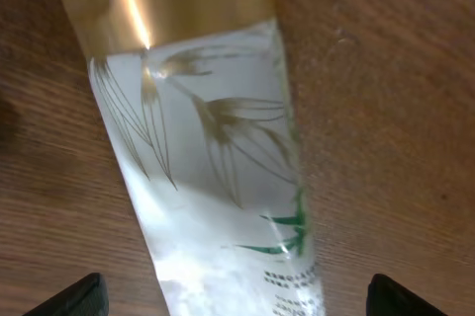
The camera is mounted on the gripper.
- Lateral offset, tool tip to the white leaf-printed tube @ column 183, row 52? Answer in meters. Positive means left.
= 0.015
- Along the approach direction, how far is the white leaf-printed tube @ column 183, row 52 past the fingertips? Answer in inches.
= 1.4
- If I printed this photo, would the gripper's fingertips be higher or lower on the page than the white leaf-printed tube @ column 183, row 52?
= lower
